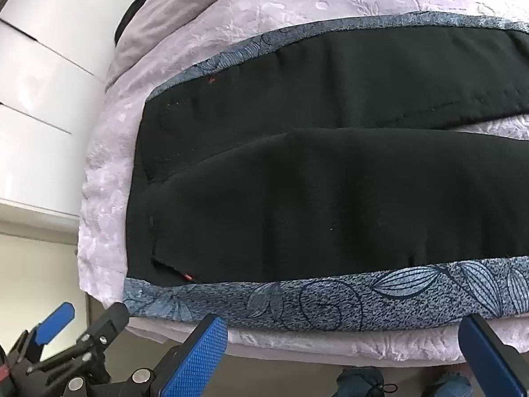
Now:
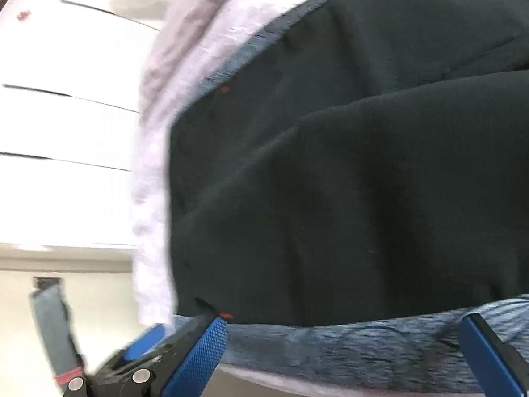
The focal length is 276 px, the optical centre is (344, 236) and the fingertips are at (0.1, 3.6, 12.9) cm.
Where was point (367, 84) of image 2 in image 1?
[343, 113]
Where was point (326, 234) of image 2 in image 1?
[301, 215]
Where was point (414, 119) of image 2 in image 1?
[376, 148]
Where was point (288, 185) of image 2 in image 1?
[274, 176]
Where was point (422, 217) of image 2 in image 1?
[371, 211]
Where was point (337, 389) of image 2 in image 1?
[288, 337]
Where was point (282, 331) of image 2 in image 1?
[250, 285]
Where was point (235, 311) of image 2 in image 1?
[203, 273]
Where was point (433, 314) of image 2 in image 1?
[370, 272]
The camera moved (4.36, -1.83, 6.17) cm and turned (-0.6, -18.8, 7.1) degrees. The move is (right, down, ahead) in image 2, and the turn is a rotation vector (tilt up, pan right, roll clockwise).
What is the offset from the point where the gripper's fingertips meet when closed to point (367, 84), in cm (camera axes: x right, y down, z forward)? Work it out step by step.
Match in image 1: (343, 113)
Lens distortion: too large to triangulate
Estimated depth ≈ 15.5 cm
Right of the camera ≈ 1.4 cm
Down from the camera ≈ -9.6 cm
Offset = (right, down, depth) − fingertips = (1.4, -9.6, 15.5) − (0.1, 3.6, 12.9) = (1.3, -13.2, 2.6) cm
Between the fingers? no
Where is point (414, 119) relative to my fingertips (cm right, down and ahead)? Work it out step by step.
Match in image 1: (376, 148)
Lens distortion: too large to triangulate
Estimated depth ≈ 11.8 cm
Right of the camera ≈ 3.3 cm
Down from the camera ≈ -5.5 cm
Offset = (right, down, depth) − fingertips = (3.3, -5.5, 11.8) − (0.1, 3.6, 12.9) = (3.2, -9.1, -1.1) cm
Between the fingers? no
